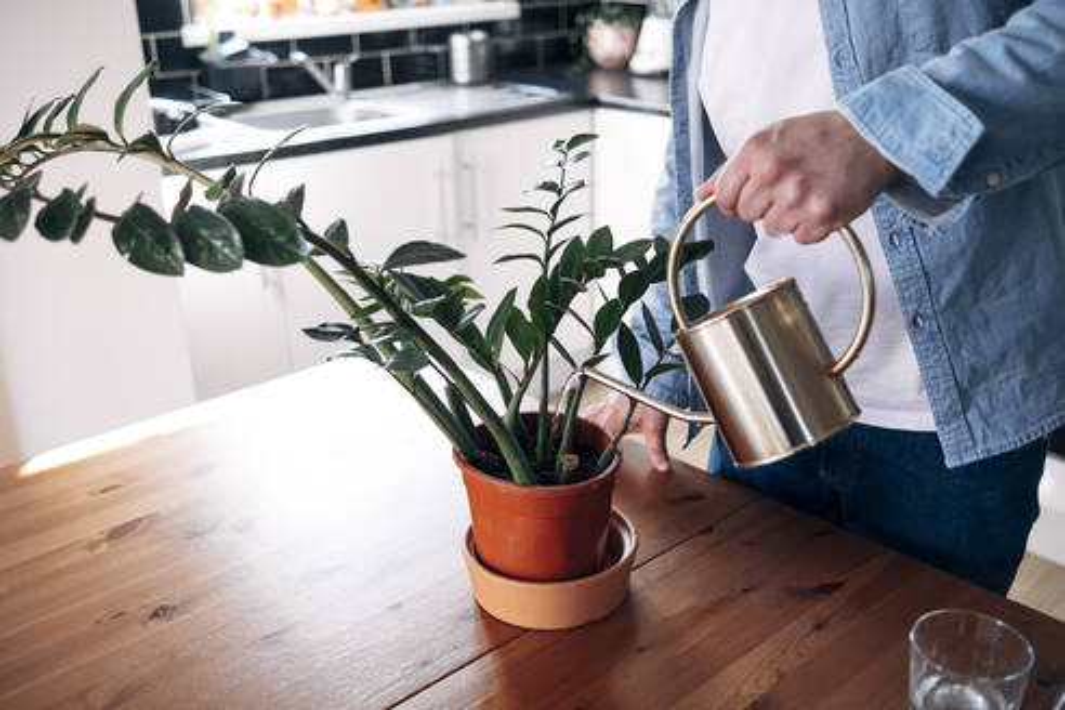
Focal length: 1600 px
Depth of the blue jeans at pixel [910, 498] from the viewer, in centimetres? 182.6 centimetres
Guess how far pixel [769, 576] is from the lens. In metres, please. 1.585 metres
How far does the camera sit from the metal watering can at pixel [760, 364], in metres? 1.343 metres
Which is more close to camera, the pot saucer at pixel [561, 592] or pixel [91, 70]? The pot saucer at pixel [561, 592]
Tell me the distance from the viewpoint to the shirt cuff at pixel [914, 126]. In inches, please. 55.1 inches
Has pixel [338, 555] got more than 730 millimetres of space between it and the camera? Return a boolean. True
